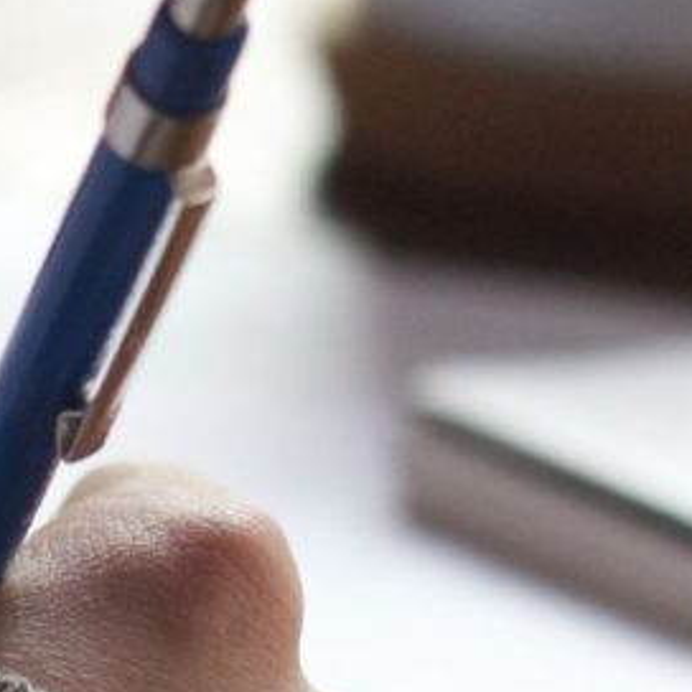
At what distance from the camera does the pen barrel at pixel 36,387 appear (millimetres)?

533 mm

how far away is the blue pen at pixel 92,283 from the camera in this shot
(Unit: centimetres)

53.0 cm

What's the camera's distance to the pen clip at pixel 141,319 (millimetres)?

539 mm

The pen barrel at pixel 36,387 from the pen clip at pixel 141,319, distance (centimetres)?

1.4 cm

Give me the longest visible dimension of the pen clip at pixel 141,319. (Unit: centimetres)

3.2 cm

